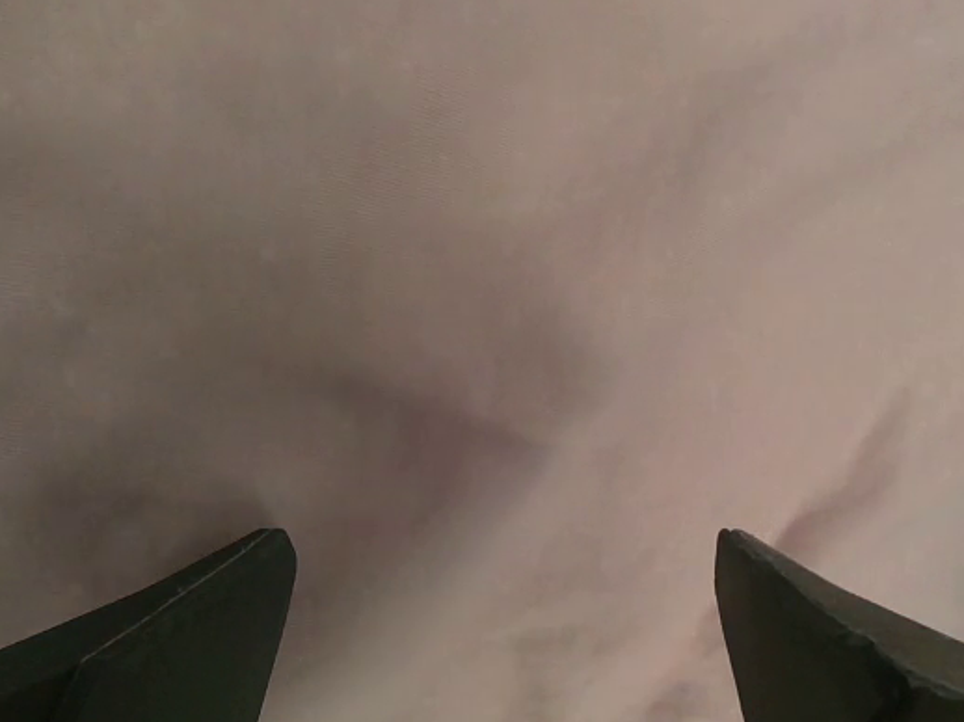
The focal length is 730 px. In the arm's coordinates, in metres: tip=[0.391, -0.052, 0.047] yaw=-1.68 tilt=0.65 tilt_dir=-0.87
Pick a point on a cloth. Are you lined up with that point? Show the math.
Cloth: pixel (494, 281)
Going straight down, the gripper lands at: (434, 470)
Error right in the picture: about 0.016 m
Error up in the picture: about 0.045 m
Picture right, in the arm's axes = (cos(yaw), sin(yaw)) = (cos(-1.68), sin(-1.68)) = (-0.109, -0.994)
Picture up, in the arm's axes = (-sin(yaw), cos(yaw)) = (0.994, -0.109)
Move = error right * picture right + error up * picture up = 0.016 * (-0.109, -0.994) + 0.045 * (0.994, -0.109) = (0.043, -0.021) m
Target = tip + move = (0.391, -0.052) + (0.043, -0.021) = (0.434, -0.073) m
Distance to move = sqrt(0.043^2 + (-0.021)^2) = 0.048 m
Lined up (within 0.02 m)? 0.048 >= 0.02, so no
